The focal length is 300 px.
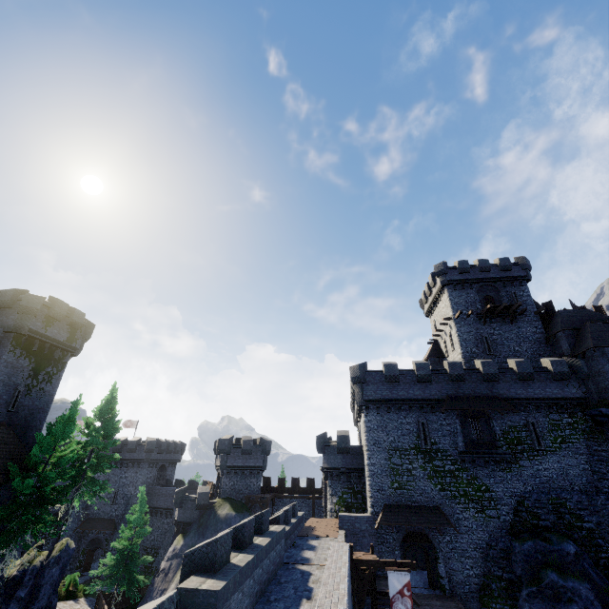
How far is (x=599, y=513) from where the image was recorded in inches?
917

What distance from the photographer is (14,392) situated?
86.5 ft

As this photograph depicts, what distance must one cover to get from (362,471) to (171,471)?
4019cm

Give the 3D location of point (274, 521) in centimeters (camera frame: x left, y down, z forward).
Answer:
(185, 1342, 1880)

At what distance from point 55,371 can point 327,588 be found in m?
32.3

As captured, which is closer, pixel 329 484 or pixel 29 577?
pixel 29 577

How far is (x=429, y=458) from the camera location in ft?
87.8

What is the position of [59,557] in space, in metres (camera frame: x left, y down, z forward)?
(19.06, 19.65, 23.69)

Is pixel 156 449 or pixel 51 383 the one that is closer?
pixel 51 383

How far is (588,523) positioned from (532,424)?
23.6 ft

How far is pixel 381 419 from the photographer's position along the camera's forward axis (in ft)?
94.2

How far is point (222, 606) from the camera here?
8.90 m

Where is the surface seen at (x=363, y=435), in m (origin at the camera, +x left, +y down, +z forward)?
(-5.62, 12.36, 28.77)

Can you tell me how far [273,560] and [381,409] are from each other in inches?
671

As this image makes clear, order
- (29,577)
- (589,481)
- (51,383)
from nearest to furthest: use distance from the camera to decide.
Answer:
(29,577) → (589,481) → (51,383)

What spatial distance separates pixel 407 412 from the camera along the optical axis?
28.7 m

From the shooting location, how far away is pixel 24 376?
89.4 ft

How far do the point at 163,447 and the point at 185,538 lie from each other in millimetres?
20085

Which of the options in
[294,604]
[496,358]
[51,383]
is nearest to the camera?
[294,604]

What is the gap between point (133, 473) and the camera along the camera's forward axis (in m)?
47.4

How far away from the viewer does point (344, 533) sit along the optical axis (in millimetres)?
24094

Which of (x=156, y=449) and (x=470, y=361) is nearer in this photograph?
(x=470, y=361)

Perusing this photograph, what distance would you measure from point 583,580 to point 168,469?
55.4m
